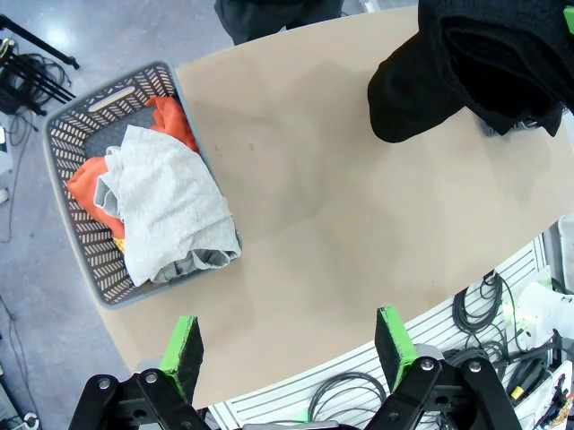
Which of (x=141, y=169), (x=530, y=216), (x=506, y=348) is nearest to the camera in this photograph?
(x=141, y=169)

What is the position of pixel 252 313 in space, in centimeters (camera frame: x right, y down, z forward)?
(-5.7, 16.7, 54.3)

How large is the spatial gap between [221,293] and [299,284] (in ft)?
0.44

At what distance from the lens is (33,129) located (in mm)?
1298

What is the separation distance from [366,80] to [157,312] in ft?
1.87

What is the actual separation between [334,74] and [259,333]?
48.6 cm

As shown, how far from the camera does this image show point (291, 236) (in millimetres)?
547

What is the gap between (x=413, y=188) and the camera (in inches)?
22.39

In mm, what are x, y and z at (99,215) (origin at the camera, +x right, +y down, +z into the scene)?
(-273, -2, 421)

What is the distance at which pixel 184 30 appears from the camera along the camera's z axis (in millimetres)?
1377

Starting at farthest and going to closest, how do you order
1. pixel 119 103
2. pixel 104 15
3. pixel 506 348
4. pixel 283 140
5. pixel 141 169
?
pixel 104 15, pixel 506 348, pixel 283 140, pixel 119 103, pixel 141 169

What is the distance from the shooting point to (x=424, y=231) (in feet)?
1.88

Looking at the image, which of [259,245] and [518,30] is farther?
[259,245]

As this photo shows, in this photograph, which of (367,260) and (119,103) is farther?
(367,260)

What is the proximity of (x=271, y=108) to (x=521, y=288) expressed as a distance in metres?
0.85

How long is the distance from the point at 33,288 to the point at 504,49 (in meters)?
1.94

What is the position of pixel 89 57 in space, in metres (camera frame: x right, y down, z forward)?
(-1.023, -0.831, 1.325)

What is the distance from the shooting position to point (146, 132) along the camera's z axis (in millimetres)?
379

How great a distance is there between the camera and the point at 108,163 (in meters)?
0.35

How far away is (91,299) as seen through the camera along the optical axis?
53.13 inches

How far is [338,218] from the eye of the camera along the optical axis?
55.5 cm

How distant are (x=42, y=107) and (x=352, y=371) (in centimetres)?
182.7

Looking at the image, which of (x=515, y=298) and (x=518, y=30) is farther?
(x=515, y=298)
